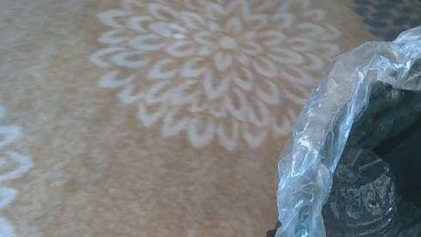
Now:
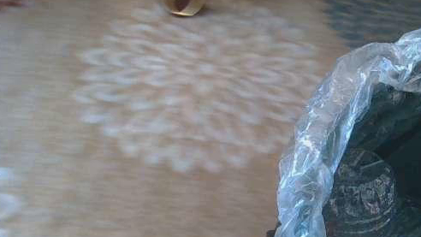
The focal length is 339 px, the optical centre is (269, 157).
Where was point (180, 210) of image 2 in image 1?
[195, 185]
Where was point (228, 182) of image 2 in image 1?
[245, 161]
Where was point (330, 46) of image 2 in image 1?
[354, 32]
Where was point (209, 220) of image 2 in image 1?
[223, 198]
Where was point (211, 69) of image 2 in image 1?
[232, 44]
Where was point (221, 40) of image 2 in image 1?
[243, 14]
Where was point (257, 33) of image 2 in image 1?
[280, 11]
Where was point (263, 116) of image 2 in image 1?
[282, 97]
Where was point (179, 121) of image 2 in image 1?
[197, 95]
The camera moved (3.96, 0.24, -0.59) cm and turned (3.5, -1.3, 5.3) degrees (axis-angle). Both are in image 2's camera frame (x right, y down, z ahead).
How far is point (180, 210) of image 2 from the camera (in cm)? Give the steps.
Match in image 1: (195, 185)
Lens distortion: small
Without the rotation = (195, 185) rotated by (-3.5, 1.3, -5.3) degrees = (206, 212)
Disparity in x = 206 - 180 = 26 px
Pixels from centre = 206 - 269 = -63 px
Depth = (focal length × move right - pixels from centre × move ahead) / disparity = (339 × 3.96 - (-63) × (-0.59)) / 26 = (1342.44 - 37.17) / 26 = 1305.27 / 26 = 50.2 cm
